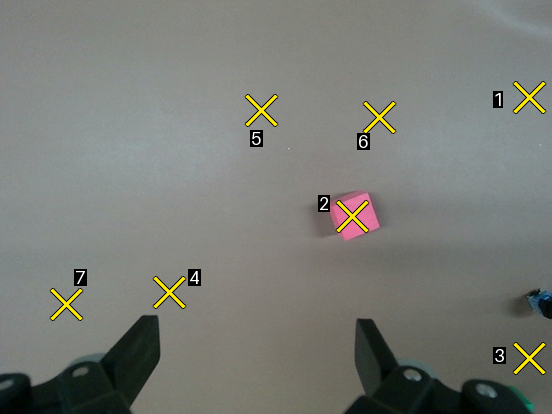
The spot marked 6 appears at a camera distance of 56.6 centimetres.
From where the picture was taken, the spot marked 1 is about 56.4 centimetres away.
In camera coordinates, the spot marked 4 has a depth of 59.6 centimetres.
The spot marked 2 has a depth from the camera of 52.4 centimetres.
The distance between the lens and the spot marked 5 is 56.4 centimetres.
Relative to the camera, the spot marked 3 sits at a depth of 61.4 centimetres.
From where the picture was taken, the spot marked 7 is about 59.7 centimetres away.
